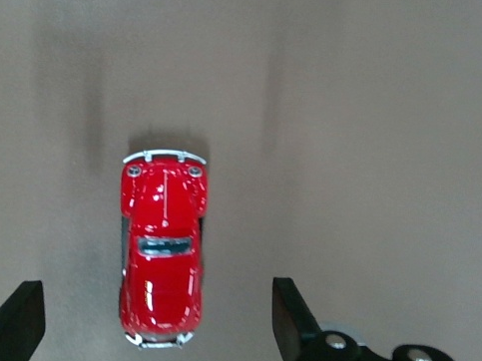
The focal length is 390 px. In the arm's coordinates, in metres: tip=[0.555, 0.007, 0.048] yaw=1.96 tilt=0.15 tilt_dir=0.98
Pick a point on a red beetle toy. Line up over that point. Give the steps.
Red beetle toy: at (162, 246)
Spot straight below the gripper: (158, 253)
Offset right in the picture ≈ 0.002 m
Offset up in the picture ≈ 0.004 m
Picture right, in the arm's axes = (cos(yaw), sin(yaw)) = (cos(1.96), sin(1.96)) = (-0.379, 0.925)
Picture up, in the arm's axes = (-sin(yaw), cos(yaw)) = (-0.925, -0.379)
Move = offset right · picture right + offset up · picture up = 0.002 · (-0.379, 0.925) + 0.004 · (-0.925, -0.379) = (-0.004, 0.000) m
Goal = tip + move = (0.555, 0.007) + (-0.004, 0.000) = (0.551, 0.007) m
Distance to move = √((-0.004)² + 0.000²) = 0.004 m
Already lined up (within 0.02 m)? 0.004 < 0.02, so yes
